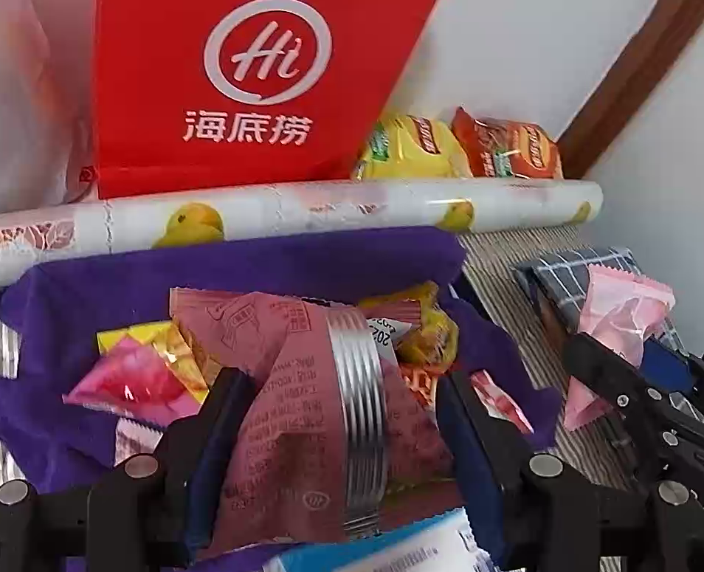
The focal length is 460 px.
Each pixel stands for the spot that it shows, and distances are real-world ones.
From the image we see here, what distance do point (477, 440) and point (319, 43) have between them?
0.270 meters

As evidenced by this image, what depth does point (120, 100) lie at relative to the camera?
250 mm

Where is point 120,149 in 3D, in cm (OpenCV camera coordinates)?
(-16.5, -9.6, 28.4)

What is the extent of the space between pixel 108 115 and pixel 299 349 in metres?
0.250

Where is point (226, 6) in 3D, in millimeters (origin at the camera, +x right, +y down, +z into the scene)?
(-73, -164, 223)

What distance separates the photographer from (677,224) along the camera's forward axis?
0.562m

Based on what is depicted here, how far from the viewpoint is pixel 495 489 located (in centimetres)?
7.2

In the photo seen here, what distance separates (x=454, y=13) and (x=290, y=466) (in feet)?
1.564

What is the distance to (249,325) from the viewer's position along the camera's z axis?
0.113 metres

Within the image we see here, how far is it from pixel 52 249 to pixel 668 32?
78.0 centimetres

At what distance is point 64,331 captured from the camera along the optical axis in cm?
23.7

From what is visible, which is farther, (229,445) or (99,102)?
(99,102)

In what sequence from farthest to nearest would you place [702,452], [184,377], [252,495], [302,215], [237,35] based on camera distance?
1. [302,215]
2. [237,35]
3. [184,377]
4. [702,452]
5. [252,495]

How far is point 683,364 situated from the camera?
17.4 centimetres

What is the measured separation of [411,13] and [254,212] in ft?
0.596

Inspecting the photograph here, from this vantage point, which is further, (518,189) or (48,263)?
(518,189)

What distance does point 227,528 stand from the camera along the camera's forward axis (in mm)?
82

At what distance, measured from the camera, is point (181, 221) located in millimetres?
286

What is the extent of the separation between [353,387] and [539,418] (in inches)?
11.09

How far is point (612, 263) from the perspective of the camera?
50.7 centimetres

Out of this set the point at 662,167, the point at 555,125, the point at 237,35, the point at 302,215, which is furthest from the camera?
the point at 555,125

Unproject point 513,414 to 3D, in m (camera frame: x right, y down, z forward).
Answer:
(0.121, 0.097, 0.316)

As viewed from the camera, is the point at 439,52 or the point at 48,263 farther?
the point at 439,52
